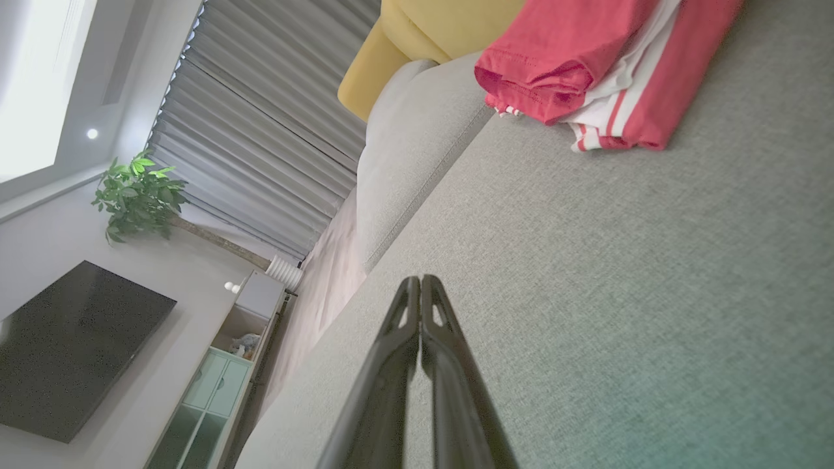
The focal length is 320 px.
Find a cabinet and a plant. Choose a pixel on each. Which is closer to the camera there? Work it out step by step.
Cabinet: pixel (222, 384), depth ≈ 204.7 cm
Plant: pixel (137, 201), depth ≈ 265.5 cm
Comparison: 204.7 < 265.5
Answer: cabinet
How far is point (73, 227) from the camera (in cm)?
246.8
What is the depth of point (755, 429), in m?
0.089
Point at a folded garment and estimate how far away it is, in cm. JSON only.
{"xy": [586, 71], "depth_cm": 17.2}
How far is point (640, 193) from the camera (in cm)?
15.5
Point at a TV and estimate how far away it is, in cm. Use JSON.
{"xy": [64, 352], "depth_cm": 176.6}
